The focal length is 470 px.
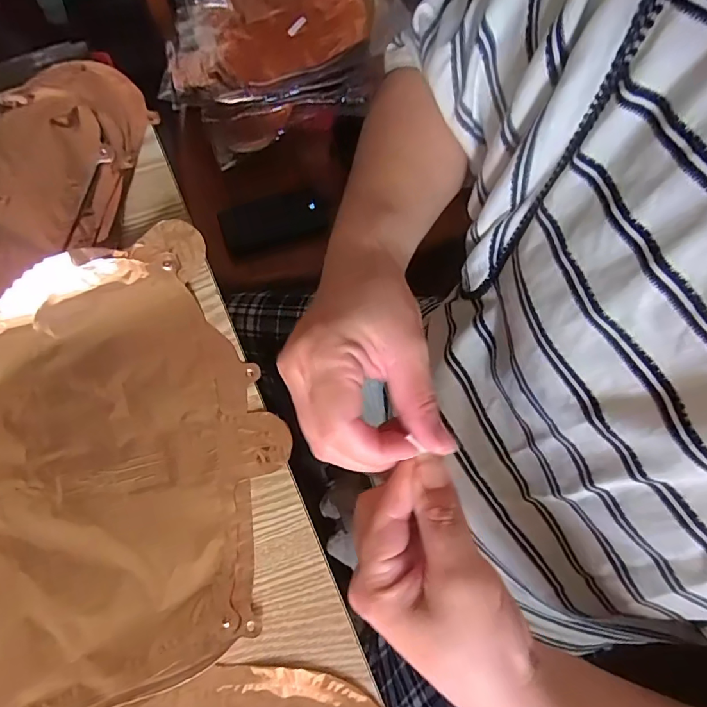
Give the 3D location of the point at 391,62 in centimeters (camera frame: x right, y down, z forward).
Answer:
(2.4, -19.8, 35.5)

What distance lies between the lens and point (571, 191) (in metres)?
0.254

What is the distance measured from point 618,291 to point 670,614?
0.564ft

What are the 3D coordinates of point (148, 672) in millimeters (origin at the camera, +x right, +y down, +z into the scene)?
(-115, 179, 240)

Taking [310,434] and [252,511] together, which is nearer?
[310,434]

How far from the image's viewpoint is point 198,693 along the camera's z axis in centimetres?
23.9

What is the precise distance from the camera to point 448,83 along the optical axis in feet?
1.012

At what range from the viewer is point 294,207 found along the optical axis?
76.2 cm

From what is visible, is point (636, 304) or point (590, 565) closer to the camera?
point (636, 304)

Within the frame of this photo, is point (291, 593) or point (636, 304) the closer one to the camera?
point (636, 304)

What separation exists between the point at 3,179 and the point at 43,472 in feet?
0.763

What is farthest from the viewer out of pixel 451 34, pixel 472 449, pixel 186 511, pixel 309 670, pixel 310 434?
pixel 472 449

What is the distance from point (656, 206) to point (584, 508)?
160mm

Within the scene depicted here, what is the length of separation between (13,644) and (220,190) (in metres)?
0.633

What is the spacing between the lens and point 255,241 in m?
0.741

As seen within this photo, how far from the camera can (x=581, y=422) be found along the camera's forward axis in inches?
9.98

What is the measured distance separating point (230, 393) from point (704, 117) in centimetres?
26.2

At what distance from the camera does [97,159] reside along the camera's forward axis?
14.36 inches

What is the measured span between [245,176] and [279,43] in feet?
0.651

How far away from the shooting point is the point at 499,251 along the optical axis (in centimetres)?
31.9

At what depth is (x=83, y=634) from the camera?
24.6 cm

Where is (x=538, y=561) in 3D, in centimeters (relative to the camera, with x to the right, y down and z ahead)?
(12.6, 14.5, 32.5)

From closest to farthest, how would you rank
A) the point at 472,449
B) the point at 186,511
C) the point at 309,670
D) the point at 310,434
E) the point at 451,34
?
the point at 310,434 → the point at 309,670 → the point at 186,511 → the point at 451,34 → the point at 472,449
